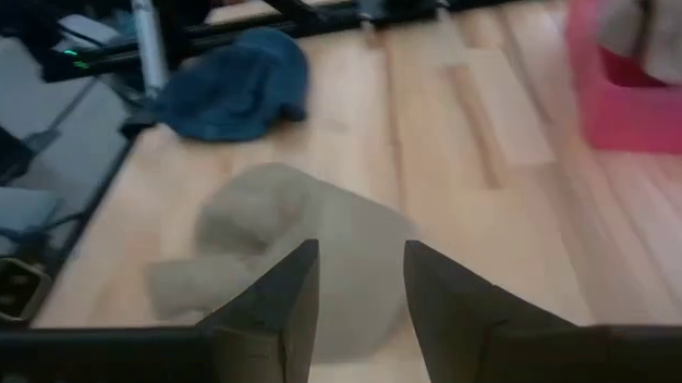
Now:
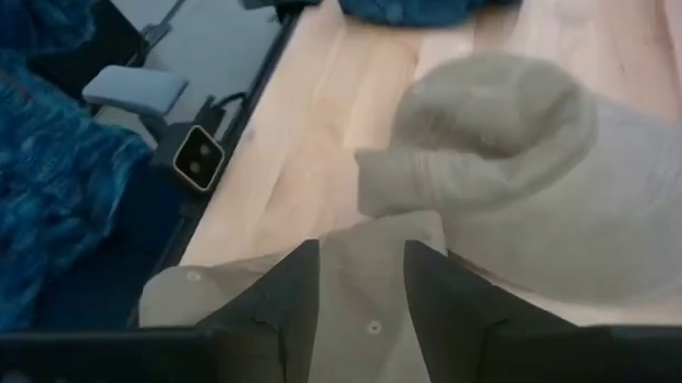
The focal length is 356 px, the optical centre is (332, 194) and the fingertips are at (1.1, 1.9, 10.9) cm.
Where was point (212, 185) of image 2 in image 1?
[32, 309]
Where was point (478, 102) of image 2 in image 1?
[250, 208]
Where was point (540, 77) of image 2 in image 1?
[292, 184]
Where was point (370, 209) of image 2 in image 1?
[165, 312]
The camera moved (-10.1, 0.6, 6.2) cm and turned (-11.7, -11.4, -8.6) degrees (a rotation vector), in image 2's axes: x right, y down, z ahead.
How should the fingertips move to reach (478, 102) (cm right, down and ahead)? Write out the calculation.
In image 1: (250, 208)
Lens distortion: small
Corrected for the turn = (250, 208) rotated by (11.7, 11.4, 8.6) degrees = (326, 128)
Disparity in x = 326 - 478 = -152 px
Pixels from centre = 326 - 332 = -6 px
Depth = (focal length · move right - pixels from centre · move ahead) / disparity = (356 · (-10.1) - (-6) · 6.2) / (-152) = (-3595.6 - (-37.2)) / (-152) = -3558.4 / (-152) = 23.4 cm
Right of the camera = (x - centre x) · depth / focal length = (478 - 332) · 23.4 / 356 = 9.6 cm
Down from the camera = (y - centre y) · depth / focal length = (102 - 194) · 23.4 / 356 = -6.0 cm
Offset = (right, down, depth) - fingertips = (9.6, -6.0, 23.4) - (1.1, 1.9, 10.9) = (8.5, -7.9, 12.5) cm
Is that point where the fingertips would close? no
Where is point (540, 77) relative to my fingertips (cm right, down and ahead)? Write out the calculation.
In image 1: (292, 184)
Lens distortion: small
Corrected for the turn = (292, 184) rotated by (11.7, 11.4, 8.6) degrees = (371, 109)
Disparity in x = 371 - 540 = -169 px
Pixels from centre = 371 - 332 = 39 px
Depth = (focal length · move right - pixels from centre · move ahead) / disparity = (356 · (-10.1) - 39 · 6.2) / (-169) = (-3595.6 - 241.8) / (-169) = -3837.4 / (-169) = 22.7 cm
Right of the camera ≈ 13.5 cm
Down from the camera ≈ -7.6 cm
Offset = (right, down, depth) - fingertips = (13.5, -7.6, 22.7) - (1.1, 1.9, 10.9) = (12.4, -9.5, 11.8) cm
Is that point where the fingertips would close? no
